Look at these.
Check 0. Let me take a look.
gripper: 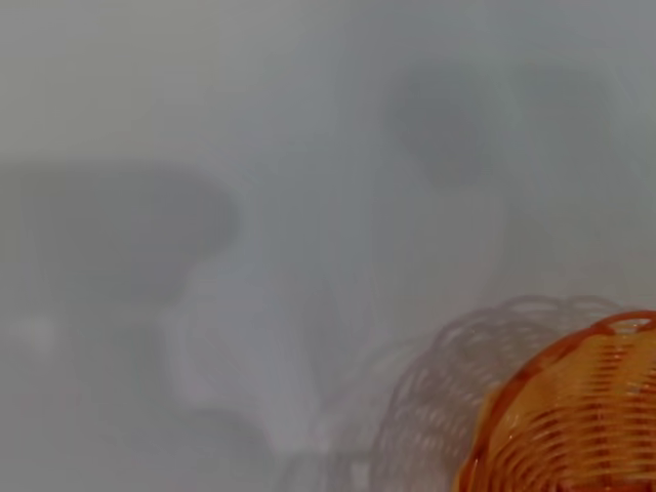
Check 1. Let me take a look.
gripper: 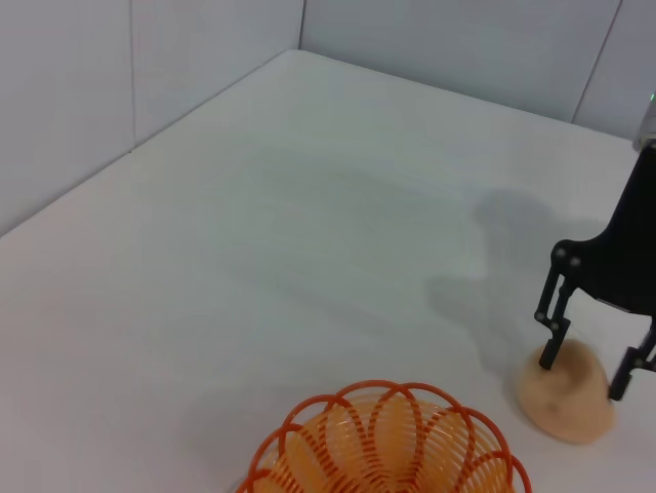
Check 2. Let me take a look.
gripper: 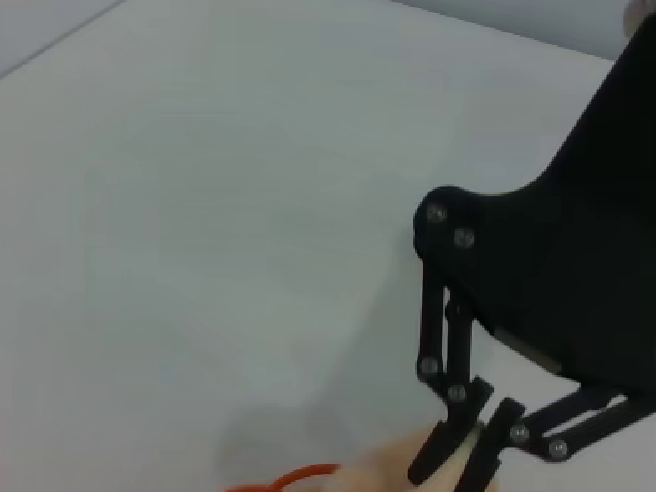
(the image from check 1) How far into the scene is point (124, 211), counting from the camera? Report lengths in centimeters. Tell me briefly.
The camera sees point (124, 211) at a depth of 51.4 cm.
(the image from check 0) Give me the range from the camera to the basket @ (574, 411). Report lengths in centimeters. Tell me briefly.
The depth at the basket @ (574, 411) is 23.7 cm.
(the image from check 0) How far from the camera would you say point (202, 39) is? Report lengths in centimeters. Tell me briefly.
The depth at point (202, 39) is 24.8 cm.
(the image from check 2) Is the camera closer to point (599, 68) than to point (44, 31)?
no
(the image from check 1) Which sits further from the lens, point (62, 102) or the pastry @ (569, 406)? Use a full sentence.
Comparing the pastry @ (569, 406) with point (62, 102), the object at greater depth is point (62, 102).
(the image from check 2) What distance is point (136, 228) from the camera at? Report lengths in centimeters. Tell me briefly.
Measured from the camera, point (136, 228) is 53.2 cm away.
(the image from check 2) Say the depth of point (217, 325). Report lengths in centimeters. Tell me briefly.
From the lens, point (217, 325) is about 47.9 cm away.
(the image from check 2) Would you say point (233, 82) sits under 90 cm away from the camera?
yes
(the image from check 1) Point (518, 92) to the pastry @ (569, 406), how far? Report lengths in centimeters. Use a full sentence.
The straight-line distance between point (518, 92) and the pastry @ (569, 406) is 52.7 cm.
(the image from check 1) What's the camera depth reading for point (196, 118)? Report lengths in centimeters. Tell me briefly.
The depth of point (196, 118) is 66.5 cm.
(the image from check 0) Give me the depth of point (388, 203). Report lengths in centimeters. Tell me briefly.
Point (388, 203) sits 25.8 cm from the camera.
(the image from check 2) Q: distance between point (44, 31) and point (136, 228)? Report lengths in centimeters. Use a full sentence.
The segment joining point (44, 31) and point (136, 228) has a length of 21.1 cm.
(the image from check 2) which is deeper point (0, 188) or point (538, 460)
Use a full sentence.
Out of point (0, 188) and point (538, 460), the one further from the camera is point (0, 188).
